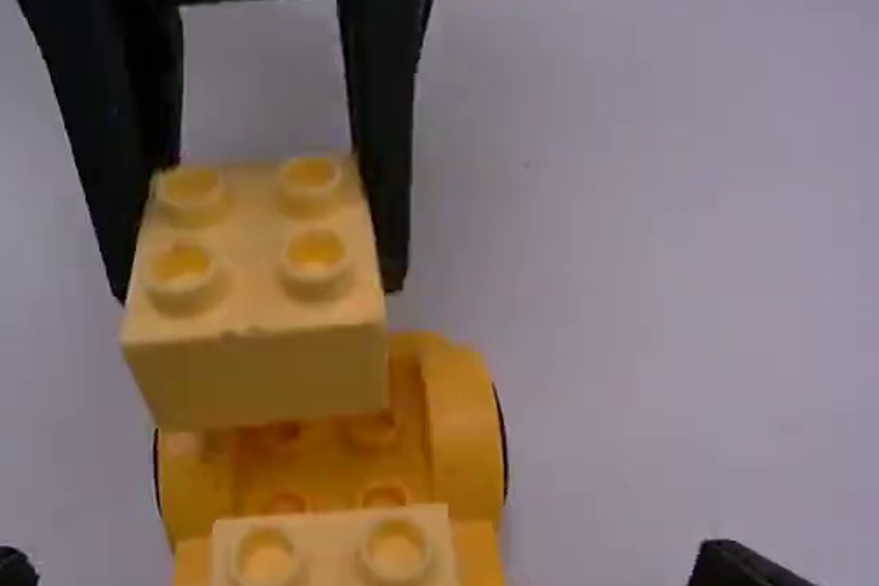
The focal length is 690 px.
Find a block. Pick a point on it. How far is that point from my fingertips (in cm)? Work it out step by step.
Where the fingertips would meet: pixel (364, 583), depth: about 9.5 cm
Block: pixel (255, 306), depth: about 8.7 cm
Forward = object depth - fingertip depth = 8.7 - 9.5 = -0.8 cm
Right of the fingertips: about -1.4 cm
Down from the fingertips: about -3.8 cm
Straight-line distance = sqrt(forward^2 + right^2 + down^2) = sqrt((-0.8)^2 + (-1.4)^2 + (-3.8)^2) = 4.1 cm
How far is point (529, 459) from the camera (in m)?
0.14
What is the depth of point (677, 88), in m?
0.24
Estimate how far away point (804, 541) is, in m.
0.13
